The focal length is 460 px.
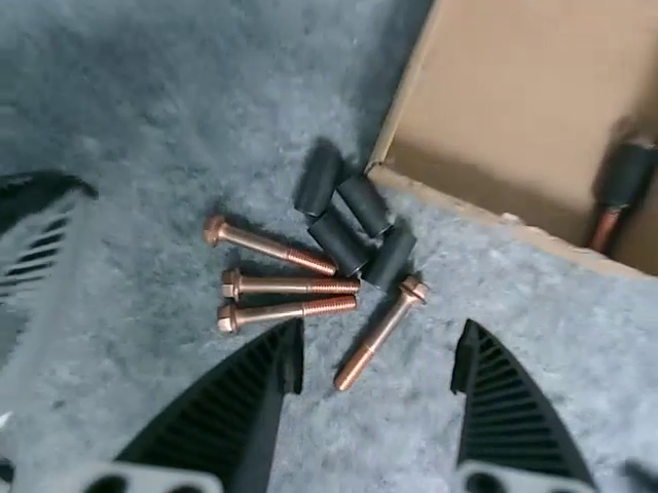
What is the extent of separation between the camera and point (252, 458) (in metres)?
0.09

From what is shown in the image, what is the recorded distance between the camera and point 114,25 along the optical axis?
254 mm

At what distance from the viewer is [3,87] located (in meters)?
0.25

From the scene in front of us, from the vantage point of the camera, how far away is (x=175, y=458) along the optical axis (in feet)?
0.25

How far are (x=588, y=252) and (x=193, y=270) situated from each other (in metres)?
0.20

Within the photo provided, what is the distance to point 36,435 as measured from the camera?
256 mm

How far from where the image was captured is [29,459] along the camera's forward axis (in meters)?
0.26

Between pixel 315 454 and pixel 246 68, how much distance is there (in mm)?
219

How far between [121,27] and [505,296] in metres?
0.26

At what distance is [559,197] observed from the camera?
264 mm

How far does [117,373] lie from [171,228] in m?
0.09

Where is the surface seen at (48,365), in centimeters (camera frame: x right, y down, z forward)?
(-16.0, 6.5, 25.5)

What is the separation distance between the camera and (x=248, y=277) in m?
0.25

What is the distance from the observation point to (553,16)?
0.26 meters

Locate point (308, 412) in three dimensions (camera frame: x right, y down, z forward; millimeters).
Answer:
(-18, 93, 260)

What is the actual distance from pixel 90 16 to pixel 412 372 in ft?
0.87

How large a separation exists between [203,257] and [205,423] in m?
0.18

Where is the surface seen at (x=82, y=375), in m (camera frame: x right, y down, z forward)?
(-0.142, 0.071, 0.256)
